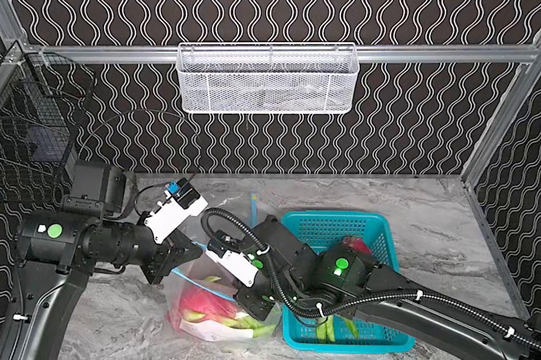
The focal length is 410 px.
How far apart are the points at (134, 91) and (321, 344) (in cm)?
77.5
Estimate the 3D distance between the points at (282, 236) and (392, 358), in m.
0.53
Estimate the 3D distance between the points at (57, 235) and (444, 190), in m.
1.09
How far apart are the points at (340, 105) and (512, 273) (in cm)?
64.1
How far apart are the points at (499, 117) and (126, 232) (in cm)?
101.6
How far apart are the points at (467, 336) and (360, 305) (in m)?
0.12
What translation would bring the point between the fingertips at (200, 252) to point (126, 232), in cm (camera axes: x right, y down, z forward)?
-8.5, -3.7, -11.6
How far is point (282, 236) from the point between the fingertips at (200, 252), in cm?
18.9
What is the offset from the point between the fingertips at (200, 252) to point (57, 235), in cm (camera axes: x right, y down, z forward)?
-12.4, -3.6, -22.7
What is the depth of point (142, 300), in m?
0.97
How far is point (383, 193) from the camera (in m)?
1.20
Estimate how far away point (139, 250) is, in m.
0.56
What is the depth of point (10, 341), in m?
0.40
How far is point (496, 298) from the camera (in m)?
0.98
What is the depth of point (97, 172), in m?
0.50
